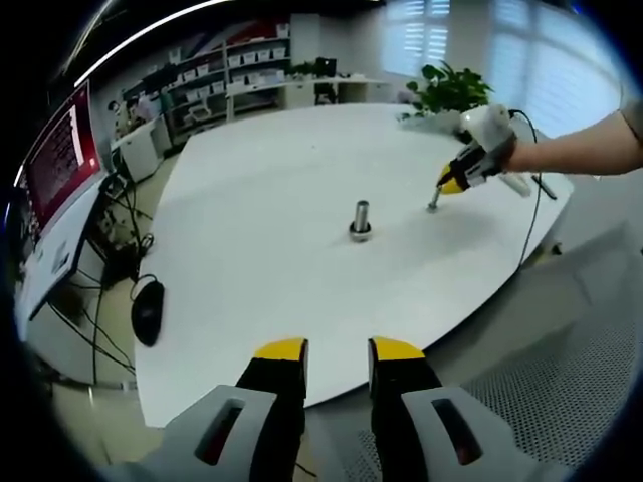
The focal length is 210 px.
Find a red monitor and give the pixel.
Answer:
(58, 152)

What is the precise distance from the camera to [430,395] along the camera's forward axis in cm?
5.5

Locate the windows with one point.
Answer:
(510, 45)

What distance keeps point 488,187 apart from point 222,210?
0.717 meters

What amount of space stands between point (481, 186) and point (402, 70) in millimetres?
3508

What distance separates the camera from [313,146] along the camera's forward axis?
609 mm

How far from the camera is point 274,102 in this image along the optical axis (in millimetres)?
4015

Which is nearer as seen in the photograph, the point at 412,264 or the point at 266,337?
the point at 266,337

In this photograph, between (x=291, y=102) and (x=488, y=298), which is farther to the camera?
(x=291, y=102)

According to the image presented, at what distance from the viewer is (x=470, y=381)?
194mm

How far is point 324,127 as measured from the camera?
742mm

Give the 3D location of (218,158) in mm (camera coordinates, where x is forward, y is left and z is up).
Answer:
(586, 383, 286)

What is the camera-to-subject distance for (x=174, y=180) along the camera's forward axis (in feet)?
1.697

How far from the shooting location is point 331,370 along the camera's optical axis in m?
0.218

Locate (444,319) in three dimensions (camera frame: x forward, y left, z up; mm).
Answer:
(255, -153, -104)

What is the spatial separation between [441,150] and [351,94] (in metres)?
3.243

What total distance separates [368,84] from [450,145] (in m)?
2.709

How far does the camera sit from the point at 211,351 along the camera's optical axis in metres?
0.221

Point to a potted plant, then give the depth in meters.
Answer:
[452, 88], 0.622 meters

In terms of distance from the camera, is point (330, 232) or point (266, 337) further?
point (330, 232)
